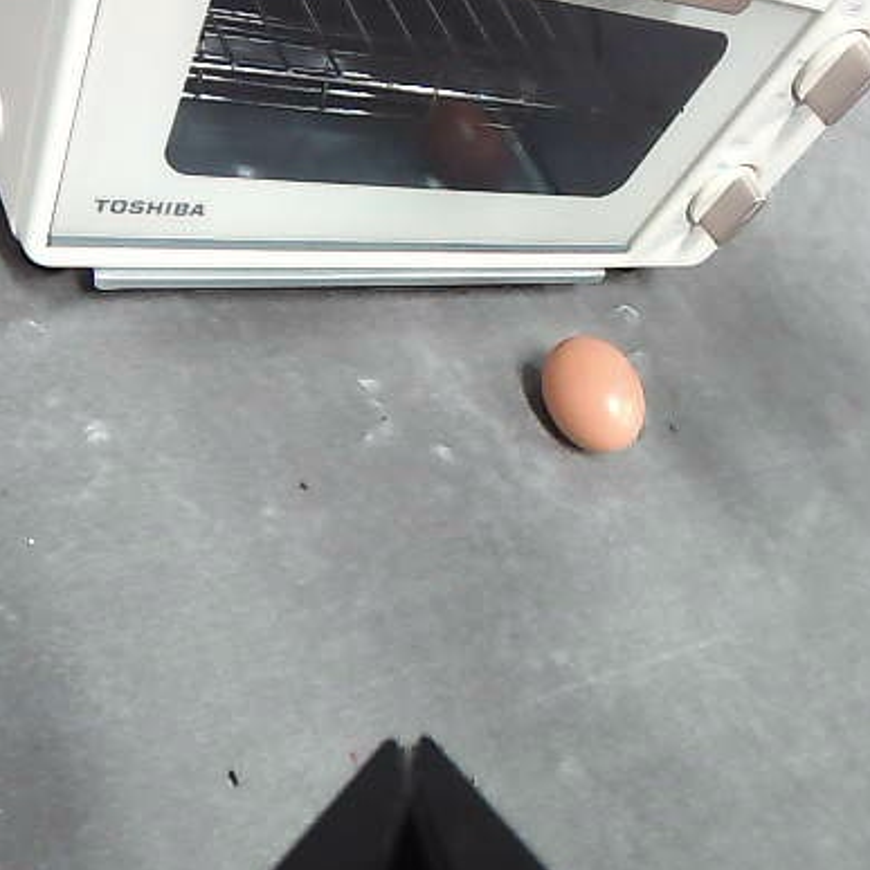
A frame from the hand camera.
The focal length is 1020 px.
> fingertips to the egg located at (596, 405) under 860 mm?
Yep.
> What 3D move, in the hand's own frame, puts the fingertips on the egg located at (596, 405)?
Right by 84 mm, down by 43 mm and forward by 350 mm.
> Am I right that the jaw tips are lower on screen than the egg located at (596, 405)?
Yep.
